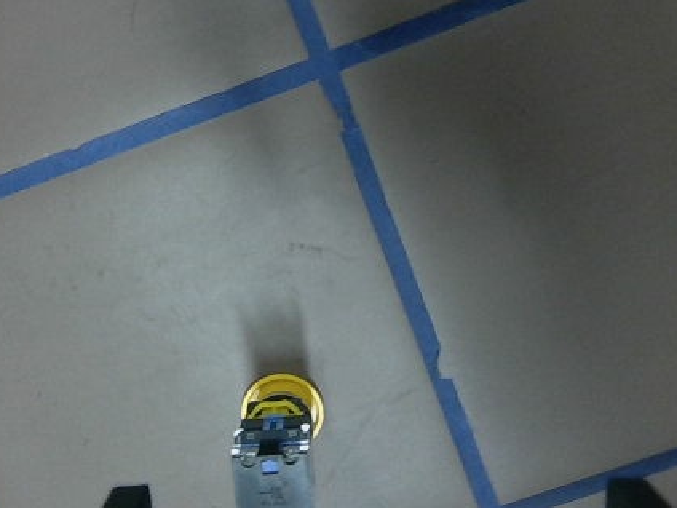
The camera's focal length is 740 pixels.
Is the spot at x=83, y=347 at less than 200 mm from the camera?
no

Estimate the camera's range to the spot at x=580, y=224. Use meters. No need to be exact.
0.35 m

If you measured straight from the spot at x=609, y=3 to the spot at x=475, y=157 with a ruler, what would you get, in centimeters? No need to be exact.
9 cm

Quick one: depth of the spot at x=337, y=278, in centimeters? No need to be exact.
35 cm

